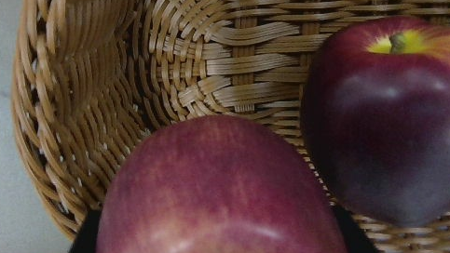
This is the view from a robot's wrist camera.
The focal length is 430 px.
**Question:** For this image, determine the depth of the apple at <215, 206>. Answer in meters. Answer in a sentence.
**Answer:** From where the picture was taken, the apple at <215, 206> is about 0.123m away.

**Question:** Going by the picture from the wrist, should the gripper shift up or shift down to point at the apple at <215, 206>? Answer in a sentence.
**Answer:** The gripper, to aim squarely at the apple at <215, 206>, must move in the image up.

